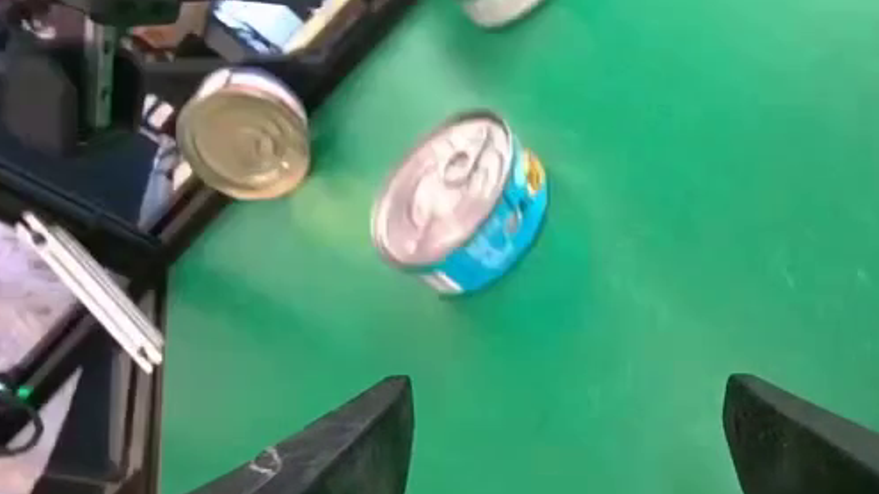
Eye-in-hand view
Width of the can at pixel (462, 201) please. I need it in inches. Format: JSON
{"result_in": 2.9}
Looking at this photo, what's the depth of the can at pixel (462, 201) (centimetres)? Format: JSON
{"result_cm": 25.3}
